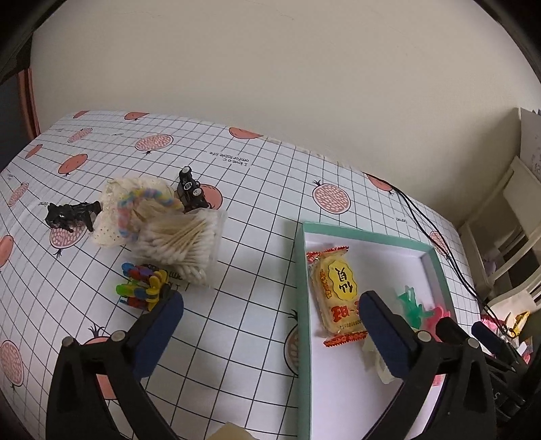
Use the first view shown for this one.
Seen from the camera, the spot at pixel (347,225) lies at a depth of 27.4cm.
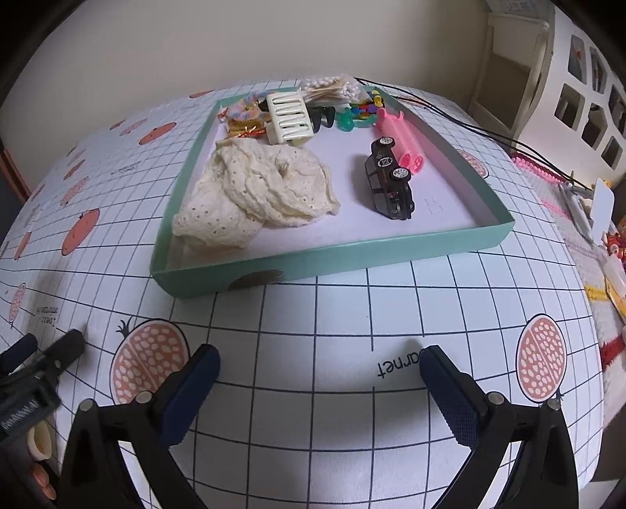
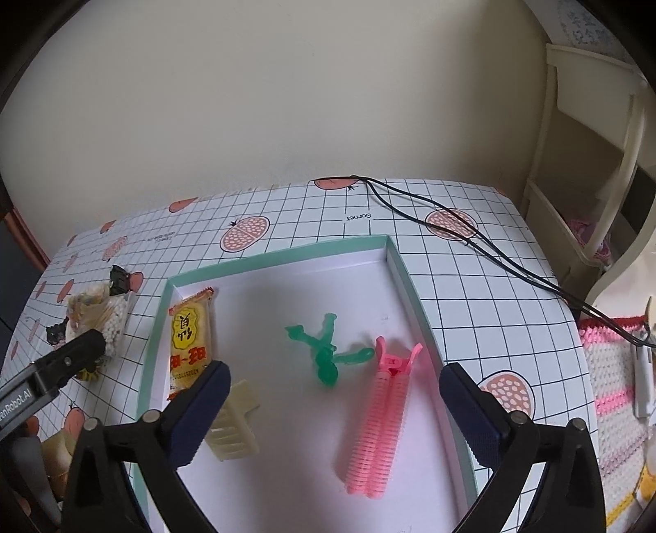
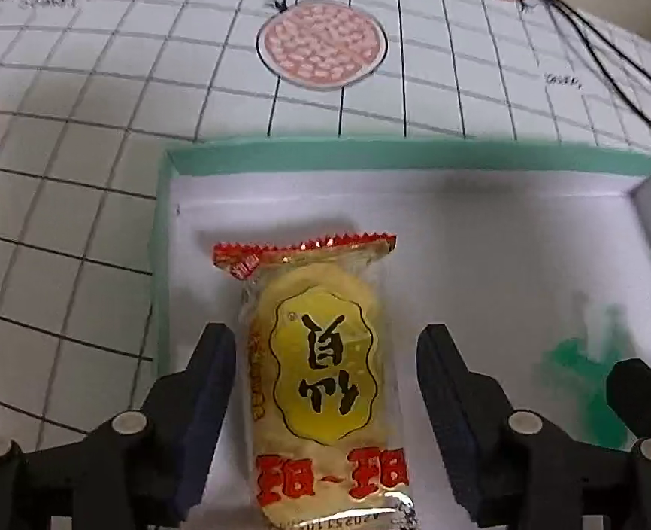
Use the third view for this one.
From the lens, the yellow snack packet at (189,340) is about 17.6cm away.
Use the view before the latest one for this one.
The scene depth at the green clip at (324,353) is 17.8cm.
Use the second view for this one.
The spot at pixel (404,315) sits 12.3cm from the camera.
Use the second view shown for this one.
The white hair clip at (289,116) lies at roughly 17.2cm from the camera.
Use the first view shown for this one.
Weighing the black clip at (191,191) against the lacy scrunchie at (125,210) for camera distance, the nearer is the lacy scrunchie.
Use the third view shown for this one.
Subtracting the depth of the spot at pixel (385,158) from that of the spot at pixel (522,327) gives -18.9cm.
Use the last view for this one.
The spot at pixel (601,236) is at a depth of 18.8cm.
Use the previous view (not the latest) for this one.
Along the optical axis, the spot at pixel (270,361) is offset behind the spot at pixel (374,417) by 5.2cm.
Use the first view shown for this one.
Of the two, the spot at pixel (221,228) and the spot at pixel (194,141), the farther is the spot at pixel (194,141).
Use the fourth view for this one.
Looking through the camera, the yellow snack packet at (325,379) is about 11.8cm away.
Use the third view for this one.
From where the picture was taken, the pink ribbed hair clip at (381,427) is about 13.4cm away.
